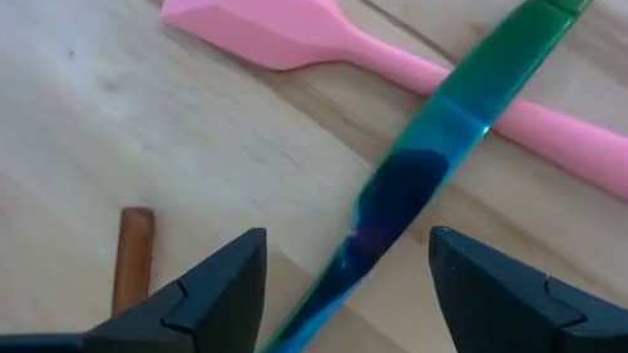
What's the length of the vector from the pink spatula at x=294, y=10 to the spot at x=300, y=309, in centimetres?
10.2 centimetres or so.
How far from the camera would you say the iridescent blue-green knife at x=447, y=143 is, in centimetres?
Depth: 12.8 centimetres.
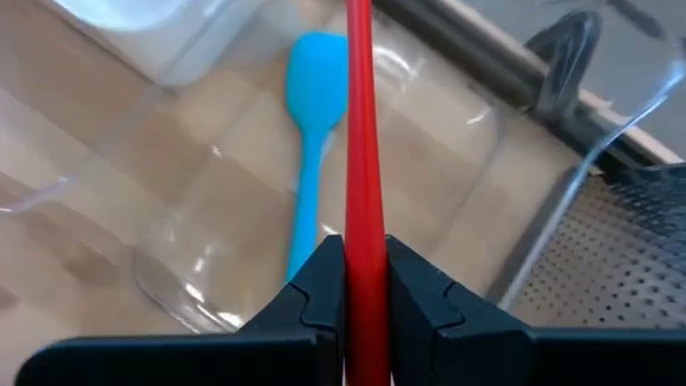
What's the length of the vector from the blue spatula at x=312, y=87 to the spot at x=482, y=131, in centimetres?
11.6 centimetres or so.
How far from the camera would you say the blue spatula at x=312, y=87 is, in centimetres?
Depth: 23.5 centimetres.
